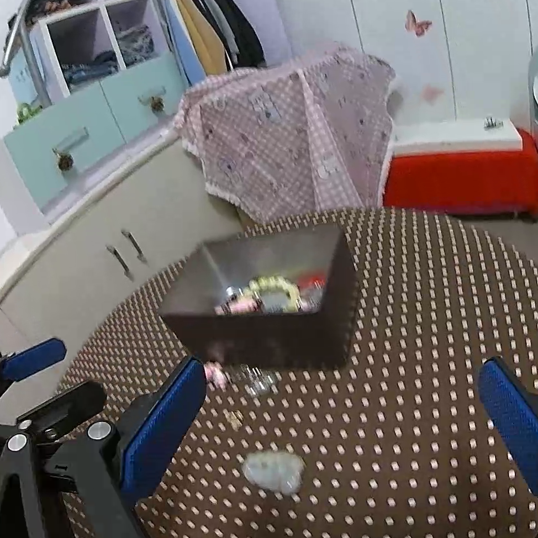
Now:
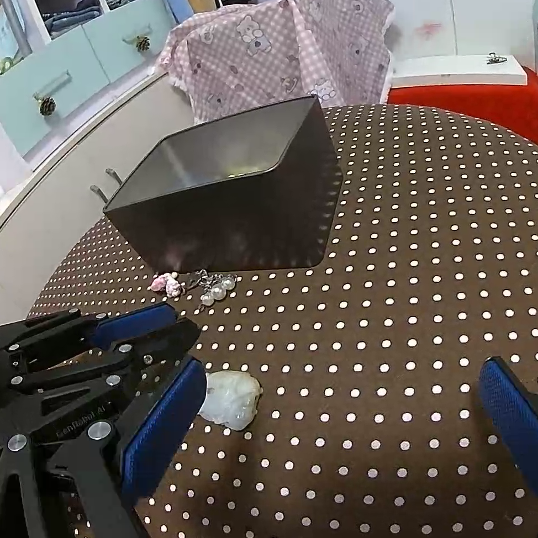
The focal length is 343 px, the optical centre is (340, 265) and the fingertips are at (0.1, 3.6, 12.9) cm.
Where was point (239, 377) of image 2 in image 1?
[286, 456]
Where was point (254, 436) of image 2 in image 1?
[301, 498]
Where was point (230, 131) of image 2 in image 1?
[265, 246]
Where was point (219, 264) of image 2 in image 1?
[258, 360]
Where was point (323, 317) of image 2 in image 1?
[350, 410]
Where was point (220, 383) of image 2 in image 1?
[272, 460]
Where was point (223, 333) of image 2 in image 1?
[270, 422]
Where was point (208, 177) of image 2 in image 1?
[243, 281]
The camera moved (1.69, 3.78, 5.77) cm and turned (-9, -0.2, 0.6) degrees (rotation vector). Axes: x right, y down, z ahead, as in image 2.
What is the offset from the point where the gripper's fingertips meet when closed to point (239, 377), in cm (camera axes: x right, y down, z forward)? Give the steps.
In image 1: (286, 456)
Lens distortion: large, but it mostly cancels out here
With the camera's turn undone = (286, 456) rotated by (9, 0.2, -0.6) degrees = (293, 391)
Parallax in x = 293 - 239 = 54 px
Pixels from centre = 293 - 340 = -47 px
Depth = (focal length * move right - pixels from centre * move ahead) / parallax = (343 * 1.69 - (-47) * 5.77) / 54 = (579.67 - (-271.19)) / 54 = 850.86 / 54 = 15.8 cm
Right of the camera ≈ -5.0 cm
Down from the camera ≈ 5.6 cm
Offset = (right, down, depth) - fingertips = (-5.0, 5.6, 15.8) - (0.1, 3.6, 12.9) = (-5.1, 2.0, 2.9) cm
Between the fingers? no
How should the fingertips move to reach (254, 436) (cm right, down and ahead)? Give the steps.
In image 1: (301, 498)
Lens distortion: large, but it mostly cancels out here
With the camera's turn undone = (301, 498) rotated by (9, 0.2, -0.6) degrees = (307, 427)
Parallax in x = 307 - 254 = 53 px
Pixels from centre = 307 - 340 = -33 px
Depth = (focal length * move right - pixels from centre * move ahead) / parallax = (343 * 1.69 - (-33) * 5.77) / 53 = (579.67 - (-190.41)) / 53 = 770.08 / 53 = 14.5 cm
Right of the camera ≈ -4.1 cm
Down from the camera ≈ 8.2 cm
Offset = (right, down, depth) - fingertips = (-4.1, 8.2, 14.5) - (0.1, 3.6, 12.9) = (-4.2, 4.6, 1.6) cm
Between the fingers? no
